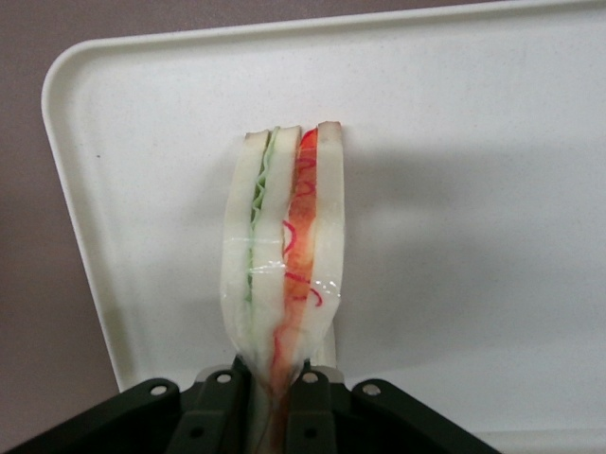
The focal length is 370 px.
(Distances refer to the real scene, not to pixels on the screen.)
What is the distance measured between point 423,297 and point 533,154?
0.310 ft

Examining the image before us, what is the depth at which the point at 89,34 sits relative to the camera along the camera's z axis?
0.584 ft

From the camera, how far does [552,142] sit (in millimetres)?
184

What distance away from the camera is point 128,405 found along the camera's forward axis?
10.2 centimetres

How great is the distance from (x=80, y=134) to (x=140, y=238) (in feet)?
0.203

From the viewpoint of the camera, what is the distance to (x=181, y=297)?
0.714 feet

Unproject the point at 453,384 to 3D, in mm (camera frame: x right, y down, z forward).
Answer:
(93, 96, 230)

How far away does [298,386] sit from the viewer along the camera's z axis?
0.113 meters

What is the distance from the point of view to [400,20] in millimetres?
167

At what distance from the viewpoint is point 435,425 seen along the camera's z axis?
0.308ft

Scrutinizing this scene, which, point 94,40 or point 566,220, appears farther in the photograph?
point 566,220

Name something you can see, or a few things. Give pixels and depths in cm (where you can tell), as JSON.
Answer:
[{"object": "tray", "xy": [473, 189], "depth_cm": 19.2}, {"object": "clear-wrapped sandwich", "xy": [284, 246]}]

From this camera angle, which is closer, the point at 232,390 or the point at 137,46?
the point at 232,390

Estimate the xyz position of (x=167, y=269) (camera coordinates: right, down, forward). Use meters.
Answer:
(-0.080, 0.022, 0.212)

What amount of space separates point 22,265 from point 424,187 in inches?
9.31

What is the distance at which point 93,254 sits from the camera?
20.5 cm

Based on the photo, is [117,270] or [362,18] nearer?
[362,18]

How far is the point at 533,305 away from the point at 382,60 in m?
0.161
